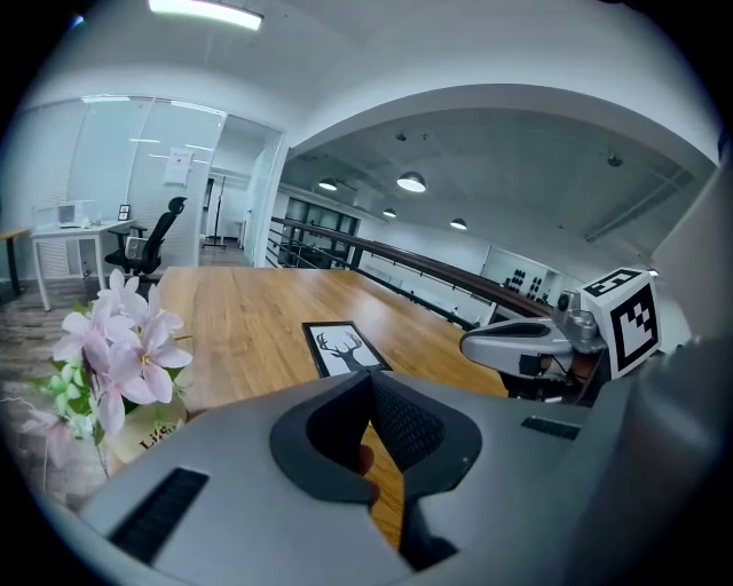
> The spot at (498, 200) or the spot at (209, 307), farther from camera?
spot at (498, 200)
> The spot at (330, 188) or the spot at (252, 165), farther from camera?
spot at (330, 188)
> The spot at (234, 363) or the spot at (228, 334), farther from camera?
spot at (228, 334)
